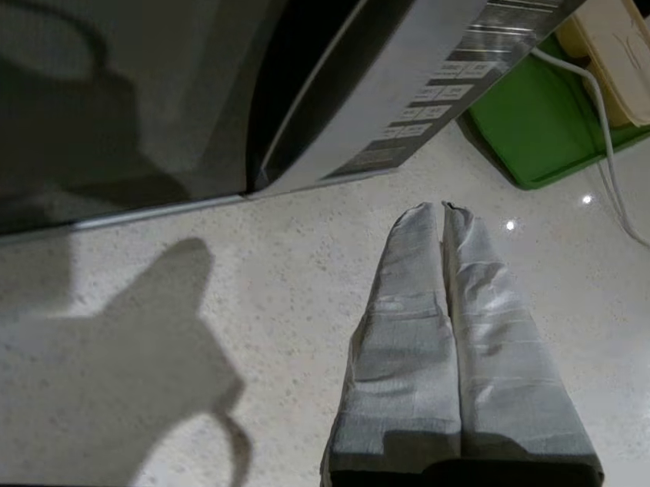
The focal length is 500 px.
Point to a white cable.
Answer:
[620,201]

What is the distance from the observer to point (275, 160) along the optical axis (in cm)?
24.3

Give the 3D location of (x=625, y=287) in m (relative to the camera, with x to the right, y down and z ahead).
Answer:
(0.292, 0.043, 0.447)

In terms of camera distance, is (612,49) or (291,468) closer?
(291,468)

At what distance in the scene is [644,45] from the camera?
20.62 inches

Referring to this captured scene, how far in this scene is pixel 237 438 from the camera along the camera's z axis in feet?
0.903

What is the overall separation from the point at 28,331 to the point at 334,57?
0.202 metres

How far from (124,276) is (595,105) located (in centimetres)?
47.1

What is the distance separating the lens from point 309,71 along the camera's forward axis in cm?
18.4

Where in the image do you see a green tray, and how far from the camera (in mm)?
[541,131], 460 mm

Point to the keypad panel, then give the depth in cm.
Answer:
(435, 102), 26.0 cm

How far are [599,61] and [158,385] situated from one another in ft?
1.613

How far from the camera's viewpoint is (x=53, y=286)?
0.273m

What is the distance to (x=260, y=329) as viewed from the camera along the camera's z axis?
30.2 centimetres

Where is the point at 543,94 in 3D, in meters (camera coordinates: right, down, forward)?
(0.222, -0.152, 0.479)

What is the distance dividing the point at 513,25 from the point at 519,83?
293mm

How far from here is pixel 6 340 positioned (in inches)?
10.07

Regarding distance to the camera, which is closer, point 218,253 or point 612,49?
point 218,253

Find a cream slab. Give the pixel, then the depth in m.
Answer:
(623, 56), 0.497 m

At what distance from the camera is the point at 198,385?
0.913ft
